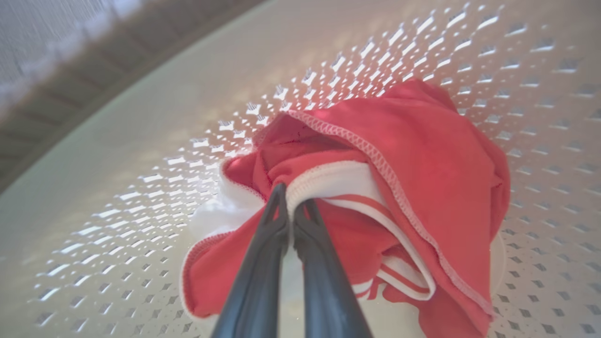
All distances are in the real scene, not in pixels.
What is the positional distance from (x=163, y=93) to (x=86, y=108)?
0.079 metres

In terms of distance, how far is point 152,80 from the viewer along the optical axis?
20.8cm

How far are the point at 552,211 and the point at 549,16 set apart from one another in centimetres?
18.6

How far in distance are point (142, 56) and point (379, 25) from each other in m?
0.218

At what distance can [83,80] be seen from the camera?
208mm

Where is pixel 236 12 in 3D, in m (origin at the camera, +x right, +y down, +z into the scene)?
(-0.056, -0.136, 0.206)

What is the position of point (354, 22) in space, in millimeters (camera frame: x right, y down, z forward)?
(51, -127, 207)

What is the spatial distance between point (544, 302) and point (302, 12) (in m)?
0.350

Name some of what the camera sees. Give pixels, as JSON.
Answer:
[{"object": "basket", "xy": [141, 117]}, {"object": "red clothing", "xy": [422, 155]}]

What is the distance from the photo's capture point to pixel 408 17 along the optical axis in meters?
0.208

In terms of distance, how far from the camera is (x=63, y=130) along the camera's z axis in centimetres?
21.2

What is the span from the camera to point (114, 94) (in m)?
0.209

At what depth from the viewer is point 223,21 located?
20.6 centimetres

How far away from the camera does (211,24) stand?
0.678 feet

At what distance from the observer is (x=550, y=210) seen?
0.657 ft
